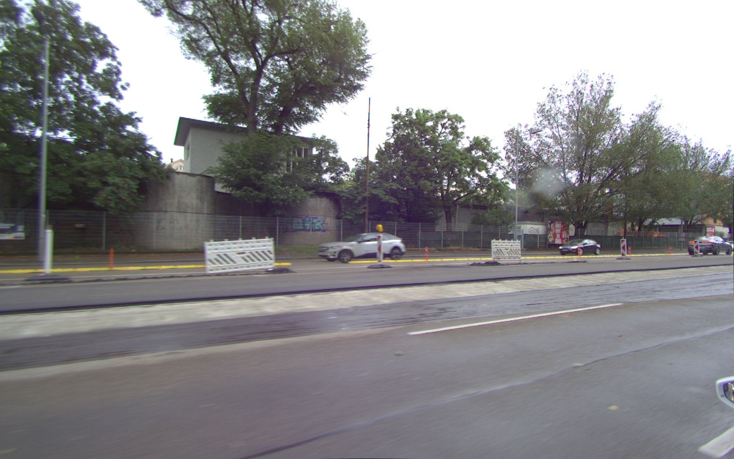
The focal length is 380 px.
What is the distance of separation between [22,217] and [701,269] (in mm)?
33688

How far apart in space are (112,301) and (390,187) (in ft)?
81.2

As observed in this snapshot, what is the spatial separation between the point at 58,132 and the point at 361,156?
20.4 metres

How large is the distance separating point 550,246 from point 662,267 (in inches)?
992

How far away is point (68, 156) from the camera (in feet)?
68.1

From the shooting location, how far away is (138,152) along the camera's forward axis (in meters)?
22.4

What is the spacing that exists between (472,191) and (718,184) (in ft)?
155

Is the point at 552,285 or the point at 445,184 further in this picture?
the point at 445,184

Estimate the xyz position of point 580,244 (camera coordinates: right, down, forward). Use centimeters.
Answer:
(1558, 87, 2788)

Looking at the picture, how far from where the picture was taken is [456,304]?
26.0 ft

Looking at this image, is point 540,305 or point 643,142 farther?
point 643,142

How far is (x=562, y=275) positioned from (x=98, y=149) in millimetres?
24389

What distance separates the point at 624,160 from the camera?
41.2 meters

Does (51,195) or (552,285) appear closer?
(552,285)

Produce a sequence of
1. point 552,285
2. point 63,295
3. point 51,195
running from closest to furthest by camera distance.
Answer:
point 63,295
point 552,285
point 51,195

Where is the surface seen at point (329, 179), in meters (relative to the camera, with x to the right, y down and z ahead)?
(-3.31, -4.09, 30.71)

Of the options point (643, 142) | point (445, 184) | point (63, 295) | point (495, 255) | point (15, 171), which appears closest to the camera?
point (63, 295)

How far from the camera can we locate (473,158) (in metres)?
33.3

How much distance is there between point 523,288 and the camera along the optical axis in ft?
33.8

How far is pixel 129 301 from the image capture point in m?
7.21

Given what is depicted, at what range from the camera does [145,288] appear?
26.7 ft

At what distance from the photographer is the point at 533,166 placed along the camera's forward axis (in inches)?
1926

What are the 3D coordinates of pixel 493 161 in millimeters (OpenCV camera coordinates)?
(12021, -6583, 36554)
